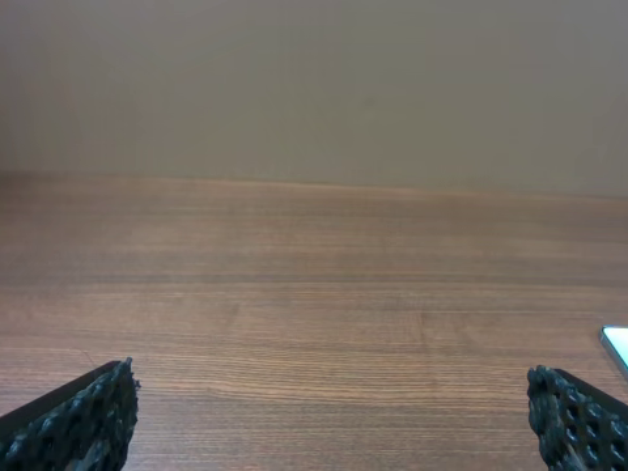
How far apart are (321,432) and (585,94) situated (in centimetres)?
55.3

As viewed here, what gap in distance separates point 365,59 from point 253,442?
0.47m

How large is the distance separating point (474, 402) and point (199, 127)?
1.648ft

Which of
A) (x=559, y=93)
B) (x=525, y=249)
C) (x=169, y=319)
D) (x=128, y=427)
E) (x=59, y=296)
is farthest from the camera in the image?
(x=559, y=93)

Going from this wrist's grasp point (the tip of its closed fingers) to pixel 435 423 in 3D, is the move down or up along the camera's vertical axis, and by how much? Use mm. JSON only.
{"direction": "down", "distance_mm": 95}

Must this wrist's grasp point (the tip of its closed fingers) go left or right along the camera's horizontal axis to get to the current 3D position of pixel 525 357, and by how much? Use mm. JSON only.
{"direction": "right", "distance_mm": 167}

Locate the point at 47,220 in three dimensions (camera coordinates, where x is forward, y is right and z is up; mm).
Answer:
(538, -325, 18)

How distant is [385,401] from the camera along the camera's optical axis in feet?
0.99

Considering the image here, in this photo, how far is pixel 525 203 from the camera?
0.59m

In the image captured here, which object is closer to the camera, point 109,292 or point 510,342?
point 510,342

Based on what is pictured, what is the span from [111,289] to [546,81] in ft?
1.89

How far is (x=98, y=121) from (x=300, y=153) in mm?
289

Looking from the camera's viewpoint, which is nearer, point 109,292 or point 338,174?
point 109,292

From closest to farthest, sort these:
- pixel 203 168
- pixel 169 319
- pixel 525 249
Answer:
1. pixel 169 319
2. pixel 525 249
3. pixel 203 168

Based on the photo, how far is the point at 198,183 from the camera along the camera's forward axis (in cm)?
63.7

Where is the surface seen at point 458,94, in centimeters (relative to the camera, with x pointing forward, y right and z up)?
(56.0, 19.6, 19.0)

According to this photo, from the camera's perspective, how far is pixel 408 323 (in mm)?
371

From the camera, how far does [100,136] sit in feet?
2.08

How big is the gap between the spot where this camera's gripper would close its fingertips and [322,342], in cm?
26.3

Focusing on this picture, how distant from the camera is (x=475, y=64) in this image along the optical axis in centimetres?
53.9

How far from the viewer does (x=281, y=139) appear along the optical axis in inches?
24.11

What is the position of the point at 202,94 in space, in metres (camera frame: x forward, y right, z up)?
(0.591, -0.152, 0.193)

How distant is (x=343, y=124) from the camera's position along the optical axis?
59.4 cm

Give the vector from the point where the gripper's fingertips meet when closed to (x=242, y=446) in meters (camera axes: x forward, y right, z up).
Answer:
(0.176, -0.050, -0.100)

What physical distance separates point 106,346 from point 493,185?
0.54 meters

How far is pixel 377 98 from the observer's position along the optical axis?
573 mm

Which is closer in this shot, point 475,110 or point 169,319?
point 169,319
